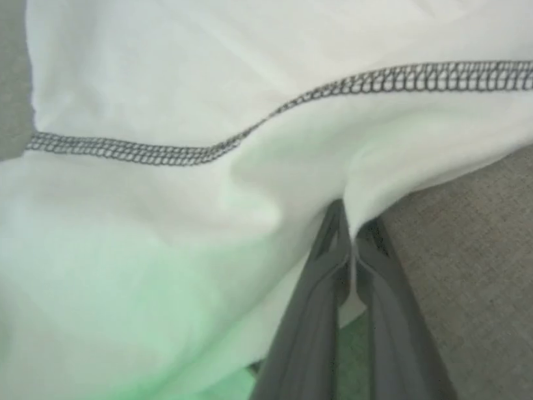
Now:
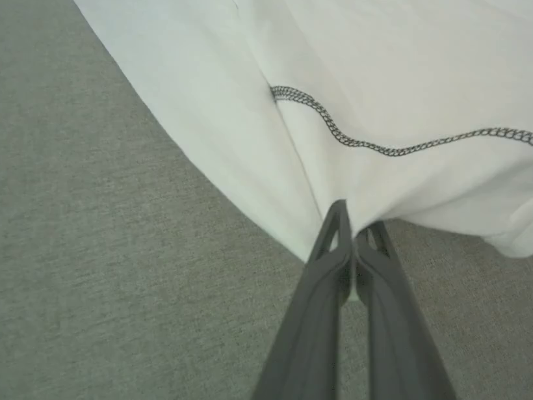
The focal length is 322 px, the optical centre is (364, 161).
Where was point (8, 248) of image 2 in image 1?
out of view
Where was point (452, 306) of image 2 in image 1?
out of view
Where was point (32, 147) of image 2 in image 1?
out of view
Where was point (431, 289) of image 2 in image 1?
out of view
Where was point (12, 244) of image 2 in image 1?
out of view
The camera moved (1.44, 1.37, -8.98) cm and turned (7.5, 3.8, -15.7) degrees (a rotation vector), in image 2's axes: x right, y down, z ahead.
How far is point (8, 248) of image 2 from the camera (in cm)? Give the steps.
Match in image 1: out of view, so can't triangulate
Depth by eye ≈ 14.2 cm
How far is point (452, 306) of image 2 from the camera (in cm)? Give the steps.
Match in image 1: out of view, so can't triangulate
Depth by eye ≈ 16.8 cm
